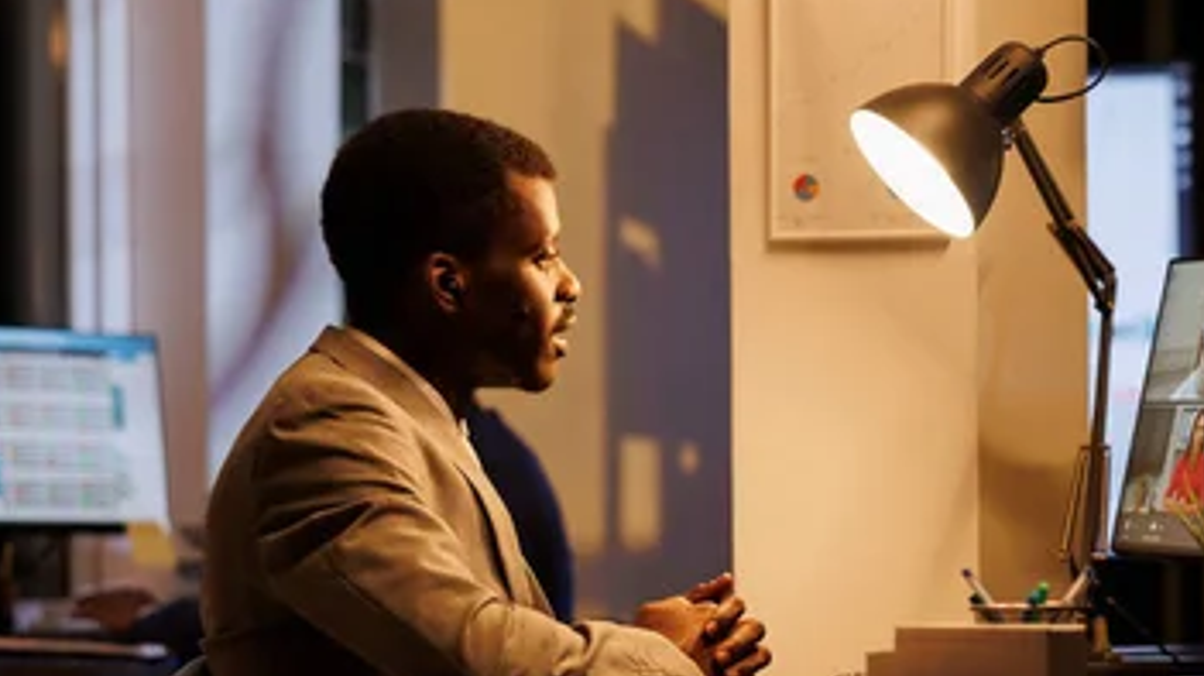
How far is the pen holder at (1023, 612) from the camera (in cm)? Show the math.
Opposite edges: (971, 612), (1089, 612)
Physical size ~ 11.2 cm
Apparent size = 1089 - 971 = 118 px
Focal length ~ 3350 px
Distance = focal length * physical size / apparent size = 3350 * 11.2 / 118 = 318.0 cm
